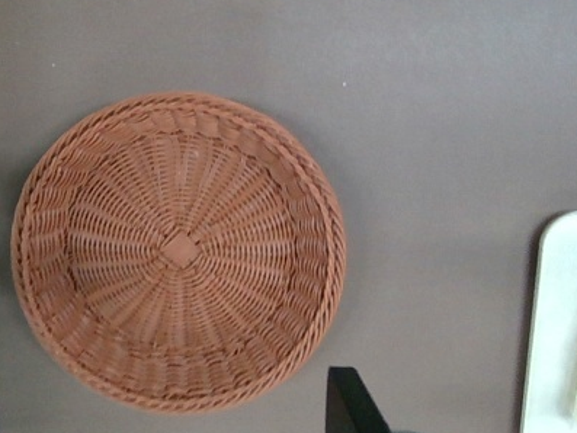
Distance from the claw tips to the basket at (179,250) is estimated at 37.0cm.
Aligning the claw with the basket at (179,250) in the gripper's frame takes 1.2cm to the left and 6.1cm down.
